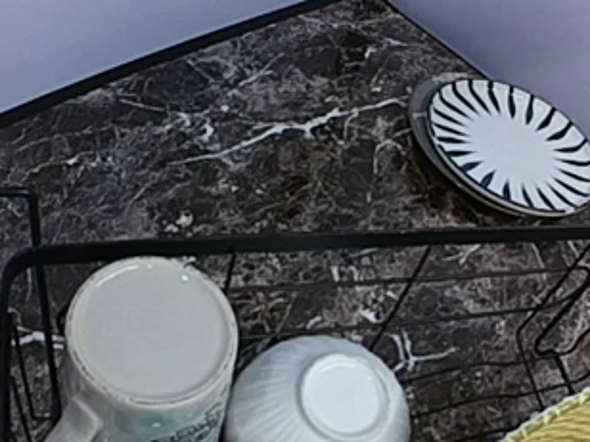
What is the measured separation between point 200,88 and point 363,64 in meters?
0.20

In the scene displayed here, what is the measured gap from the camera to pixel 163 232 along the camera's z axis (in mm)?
508

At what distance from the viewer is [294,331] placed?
479 millimetres

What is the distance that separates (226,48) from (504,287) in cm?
37.2

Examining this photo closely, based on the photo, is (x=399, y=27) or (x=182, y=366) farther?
(x=399, y=27)

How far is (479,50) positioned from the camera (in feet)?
2.80

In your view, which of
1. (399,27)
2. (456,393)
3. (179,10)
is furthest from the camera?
(399,27)

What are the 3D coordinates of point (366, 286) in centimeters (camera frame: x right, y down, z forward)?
(5.8, 5.2, 52.7)

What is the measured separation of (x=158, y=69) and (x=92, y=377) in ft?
1.43

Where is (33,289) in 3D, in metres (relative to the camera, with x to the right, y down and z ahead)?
(-0.187, 0.050, 0.445)

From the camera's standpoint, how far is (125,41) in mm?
623

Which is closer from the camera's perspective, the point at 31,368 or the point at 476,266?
the point at 31,368

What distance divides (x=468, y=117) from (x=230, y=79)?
25.5 centimetres

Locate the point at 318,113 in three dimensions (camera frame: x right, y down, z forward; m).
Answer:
(0.024, -0.106, 0.649)

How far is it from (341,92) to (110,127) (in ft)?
0.81

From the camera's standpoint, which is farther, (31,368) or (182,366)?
(31,368)

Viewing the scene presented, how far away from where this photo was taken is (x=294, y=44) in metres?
0.71

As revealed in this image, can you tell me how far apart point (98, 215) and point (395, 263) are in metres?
0.25

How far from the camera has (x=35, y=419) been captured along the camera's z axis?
15.26 inches

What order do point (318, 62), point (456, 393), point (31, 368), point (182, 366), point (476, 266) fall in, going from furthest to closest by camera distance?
point (318, 62) → point (476, 266) → point (456, 393) → point (31, 368) → point (182, 366)

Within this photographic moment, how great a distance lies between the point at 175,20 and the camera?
655 mm

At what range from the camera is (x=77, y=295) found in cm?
27.3

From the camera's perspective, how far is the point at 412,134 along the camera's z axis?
2.181 feet
